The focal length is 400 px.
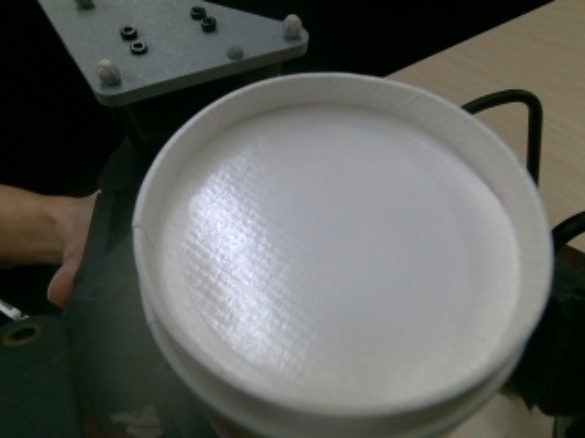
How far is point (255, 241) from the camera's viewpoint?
7.2 cm

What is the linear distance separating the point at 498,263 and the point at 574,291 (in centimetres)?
1.4

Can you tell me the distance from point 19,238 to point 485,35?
1.880 ft

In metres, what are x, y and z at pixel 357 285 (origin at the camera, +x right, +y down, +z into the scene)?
(0.011, 0.011, 0.068)

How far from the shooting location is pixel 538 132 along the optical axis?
21.3cm

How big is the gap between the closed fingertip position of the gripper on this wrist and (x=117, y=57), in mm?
85

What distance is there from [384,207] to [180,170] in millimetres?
41

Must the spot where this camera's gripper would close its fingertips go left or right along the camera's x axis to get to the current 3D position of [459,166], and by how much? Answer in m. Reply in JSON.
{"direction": "right", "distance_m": 0.028}

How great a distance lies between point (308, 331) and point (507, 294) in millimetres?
34

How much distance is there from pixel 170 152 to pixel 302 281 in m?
0.035

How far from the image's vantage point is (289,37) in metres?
0.130

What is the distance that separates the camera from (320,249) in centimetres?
7.2

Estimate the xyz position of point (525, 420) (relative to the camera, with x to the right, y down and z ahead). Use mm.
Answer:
(122, 106, 209)

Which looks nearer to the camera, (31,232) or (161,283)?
(161,283)

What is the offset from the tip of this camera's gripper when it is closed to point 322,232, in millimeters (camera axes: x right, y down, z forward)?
(0, -6, -39)

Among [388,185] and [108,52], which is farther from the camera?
[108,52]

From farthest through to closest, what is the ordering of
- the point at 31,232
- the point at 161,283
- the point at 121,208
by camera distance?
the point at 31,232
the point at 121,208
the point at 161,283

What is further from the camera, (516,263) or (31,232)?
(31,232)

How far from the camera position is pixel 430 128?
0.085 meters

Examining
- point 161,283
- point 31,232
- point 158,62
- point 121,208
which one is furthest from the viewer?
point 31,232

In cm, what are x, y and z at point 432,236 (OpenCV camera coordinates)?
(2.6, 0.3, 7.4)

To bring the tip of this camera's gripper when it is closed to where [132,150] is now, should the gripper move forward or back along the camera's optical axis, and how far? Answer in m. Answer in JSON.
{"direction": "forward", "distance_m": 0.048}

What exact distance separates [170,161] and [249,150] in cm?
1.6

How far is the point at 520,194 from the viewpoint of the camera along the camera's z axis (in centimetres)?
7.5

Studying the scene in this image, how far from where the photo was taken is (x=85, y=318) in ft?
0.223

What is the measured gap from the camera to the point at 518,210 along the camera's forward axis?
2.95 inches

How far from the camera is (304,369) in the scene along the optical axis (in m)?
0.060
